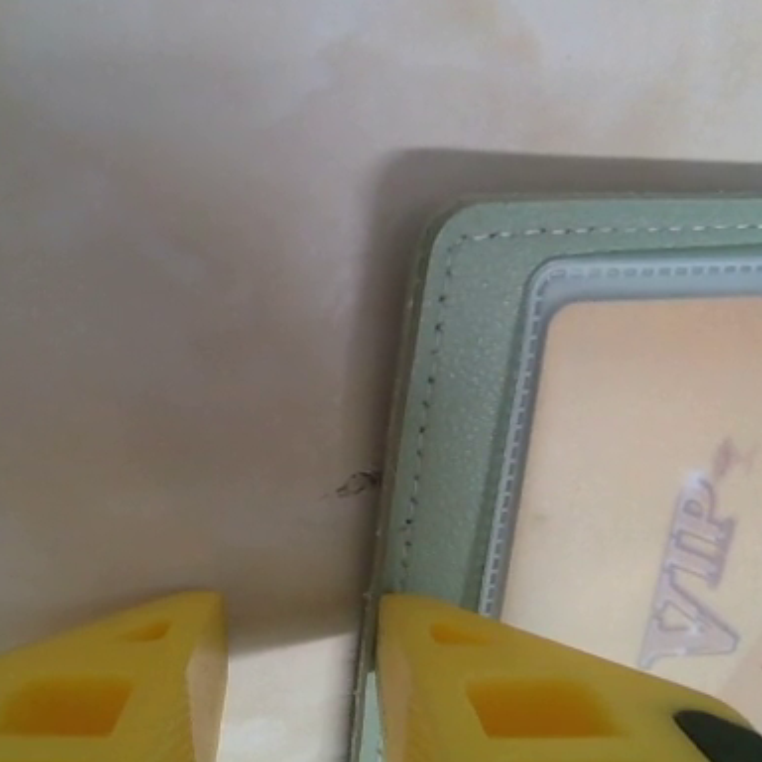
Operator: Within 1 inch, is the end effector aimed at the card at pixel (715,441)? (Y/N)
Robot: N
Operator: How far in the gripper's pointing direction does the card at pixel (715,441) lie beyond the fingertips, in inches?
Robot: ~0.7 inches
